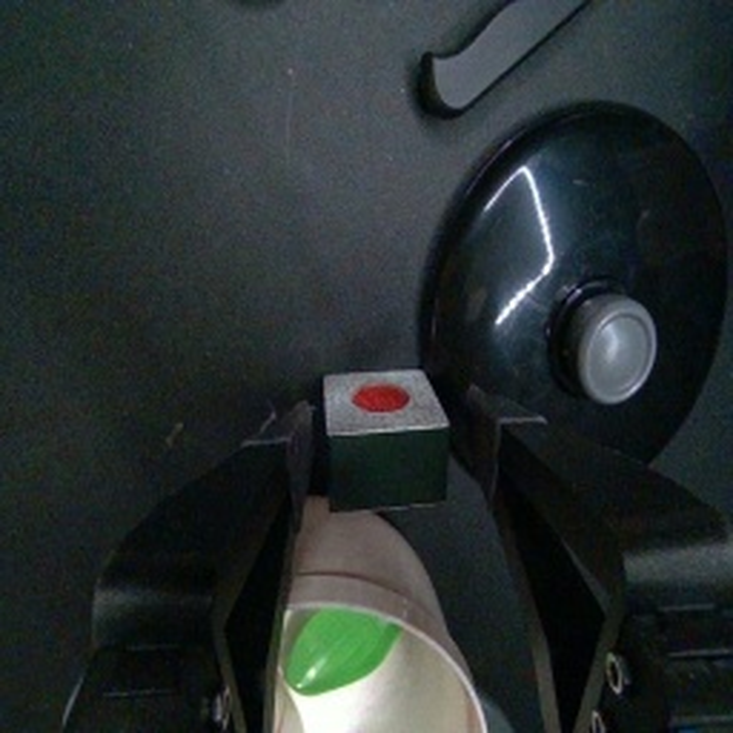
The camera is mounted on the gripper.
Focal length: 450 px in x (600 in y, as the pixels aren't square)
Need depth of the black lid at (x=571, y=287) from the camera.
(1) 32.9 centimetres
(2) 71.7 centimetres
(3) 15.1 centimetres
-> (3)
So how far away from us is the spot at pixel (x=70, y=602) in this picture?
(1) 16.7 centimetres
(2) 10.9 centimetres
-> (1)
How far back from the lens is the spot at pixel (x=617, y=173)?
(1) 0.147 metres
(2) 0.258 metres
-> (1)
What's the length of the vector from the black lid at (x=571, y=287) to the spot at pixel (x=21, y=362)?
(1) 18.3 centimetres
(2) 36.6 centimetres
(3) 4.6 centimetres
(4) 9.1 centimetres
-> (1)
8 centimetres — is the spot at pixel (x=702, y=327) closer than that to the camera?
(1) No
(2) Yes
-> (1)
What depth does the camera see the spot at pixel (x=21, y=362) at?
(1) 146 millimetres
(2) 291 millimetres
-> (1)
